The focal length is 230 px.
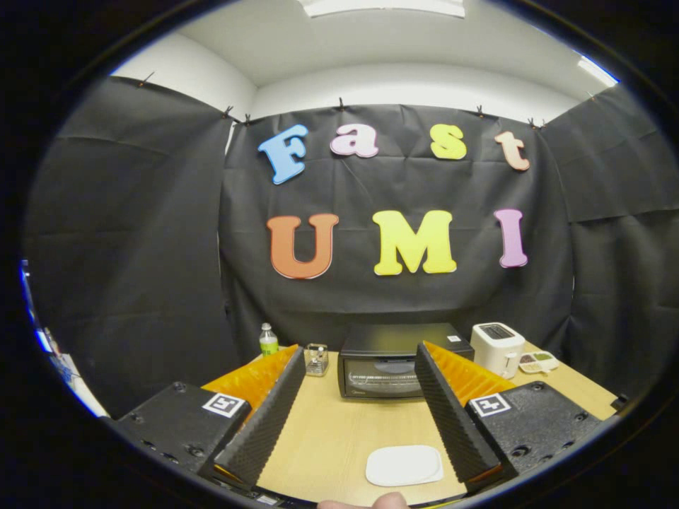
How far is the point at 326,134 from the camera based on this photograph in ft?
3.210

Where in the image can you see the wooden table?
[345, 431]

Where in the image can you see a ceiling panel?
[382, 6]

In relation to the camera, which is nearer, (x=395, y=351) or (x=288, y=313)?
(x=395, y=351)

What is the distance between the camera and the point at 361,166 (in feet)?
3.119

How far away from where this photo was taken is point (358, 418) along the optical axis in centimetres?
41.5

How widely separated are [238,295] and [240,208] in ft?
1.452

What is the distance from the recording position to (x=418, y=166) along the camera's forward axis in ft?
3.034

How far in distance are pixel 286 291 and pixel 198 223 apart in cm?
50.2

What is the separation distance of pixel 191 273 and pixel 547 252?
1.630 metres

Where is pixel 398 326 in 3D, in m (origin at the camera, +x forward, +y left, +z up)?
(0.657, -0.180, -0.259)

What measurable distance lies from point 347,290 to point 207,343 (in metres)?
0.665

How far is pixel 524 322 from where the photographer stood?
30.52 inches

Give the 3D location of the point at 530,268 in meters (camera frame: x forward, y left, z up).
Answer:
(0.793, -0.897, -0.076)

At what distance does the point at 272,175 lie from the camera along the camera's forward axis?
982mm

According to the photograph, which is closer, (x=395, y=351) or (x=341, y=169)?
(x=395, y=351)

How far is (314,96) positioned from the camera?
1.067 meters

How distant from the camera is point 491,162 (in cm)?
87.1

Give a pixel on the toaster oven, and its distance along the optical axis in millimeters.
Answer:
[391,360], 462 millimeters

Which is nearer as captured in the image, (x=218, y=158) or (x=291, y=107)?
(x=218, y=158)
